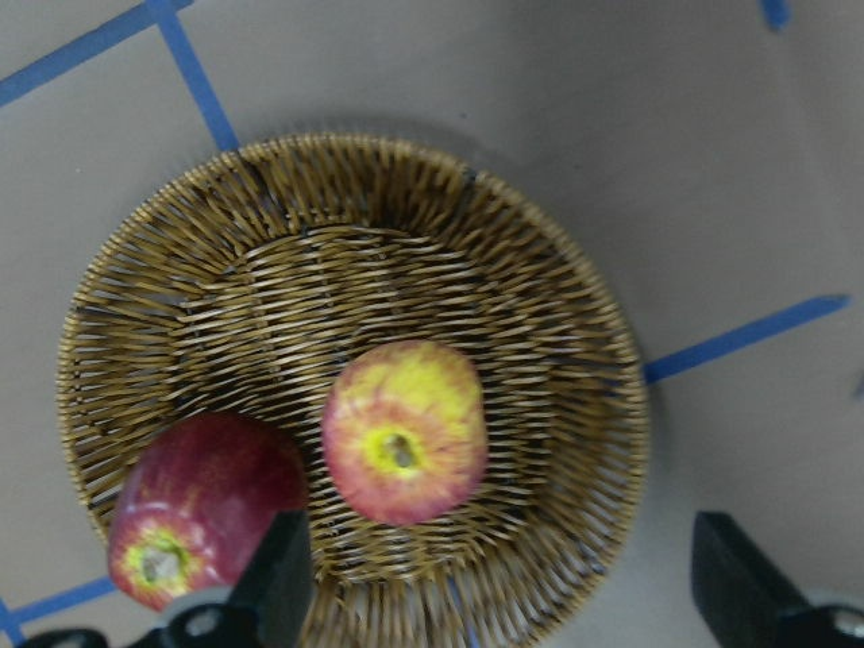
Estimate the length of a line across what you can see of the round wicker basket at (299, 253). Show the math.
True size: about 24.9 cm
Edge pixels: (58, 390), (643, 390)
Apparent size = 643 - 58 = 585 px
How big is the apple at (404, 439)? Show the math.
True size: about 6.9 cm
Edge pixels: (394, 342), (413, 523)
Apparent size = sqrt((413 - 394)^2 + (523 - 342)^2) = 182 px
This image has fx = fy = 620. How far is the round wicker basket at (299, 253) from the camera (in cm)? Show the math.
Distance = focal length * true size / apparent size = 620 * 24.9 / 585 = 26.4 cm
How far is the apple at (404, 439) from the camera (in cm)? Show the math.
Distance = focal length * true size / apparent size = 620 * 6.9 / 182 = 23.5 cm
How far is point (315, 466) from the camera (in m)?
0.291
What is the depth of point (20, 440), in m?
0.301
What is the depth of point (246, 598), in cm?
11.3
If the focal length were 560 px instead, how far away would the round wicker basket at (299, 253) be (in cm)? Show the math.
Distance = focal length * true size / apparent size = 560 * 24.9 / 585 = 23.8 cm
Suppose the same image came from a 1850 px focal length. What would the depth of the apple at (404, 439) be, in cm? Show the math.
Distance = focal length * true size / apparent size = 1850 * 6.9 / 182 = 70.1 cm
